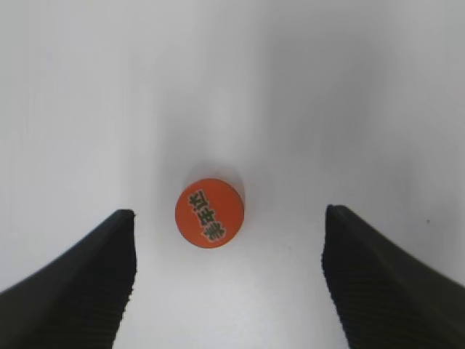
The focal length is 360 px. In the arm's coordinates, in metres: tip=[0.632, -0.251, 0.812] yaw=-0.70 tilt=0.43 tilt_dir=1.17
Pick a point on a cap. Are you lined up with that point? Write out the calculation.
Cap: pixel (209, 212)
Spot straight below the gripper: (237, 222)
Error right in the image ≈ -0.011 m
Error up in the image ≈ 0.004 m
Image right, in the arm's axes = (cos(yaw), sin(yaw)) = (cos(-0.70), sin(-0.70)) = (0.765, -0.644)
Image up, in the arm's axes = (-sin(yaw), cos(yaw)) = (0.644, 0.765)
Move = error right * image right + error up * image up = -0.011 * (0.765, -0.644) + 0.004 * (0.644, 0.765) = (-0.006, 0.010) m
Target = tip + move = (0.632, -0.251) + (-0.006, 0.010) = (0.626, -0.241) m
Distance to move = sqrt((-0.006)^2 + 0.010^2) = 0.012 m
Lined up (within 0.02 m)? 0.012 < 0.02, so yes
